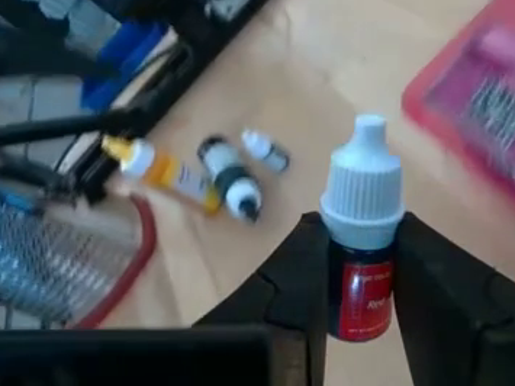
The white cap near 360,200 needs to end up where the tiny bottle near 264,150 is; how far left/right, up/down and forward/back should it go by the camera's axes? Use centimeters.
Left by 4.7 cm / up by 1.0 cm / forward by 30.6 cm.
If the gripper fingers can only open to 3 cm, is the white cap near 360,200 too wide to fit between them? Return a boolean.
False
